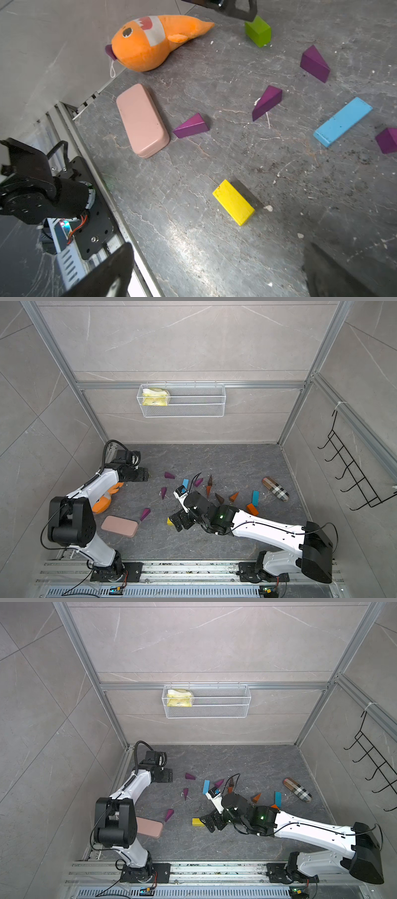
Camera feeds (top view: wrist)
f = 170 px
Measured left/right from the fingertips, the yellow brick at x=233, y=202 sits 0.6 in right.
